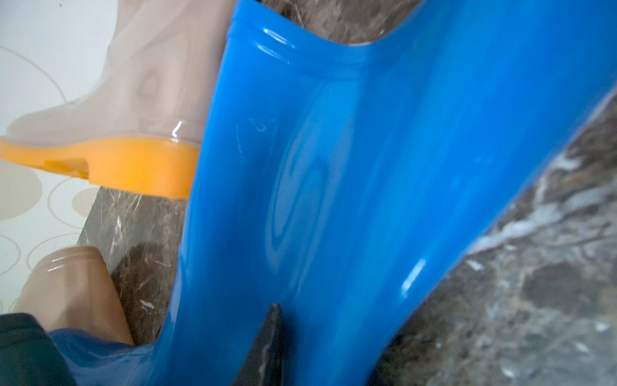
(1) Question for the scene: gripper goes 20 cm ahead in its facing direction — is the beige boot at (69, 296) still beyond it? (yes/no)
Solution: No
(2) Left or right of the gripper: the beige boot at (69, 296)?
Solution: For the beige boot at (69, 296), it's left.
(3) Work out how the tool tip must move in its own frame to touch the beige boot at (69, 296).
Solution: It's 22.1 cm left, 8.4 cm down and 7.7 cm forward.
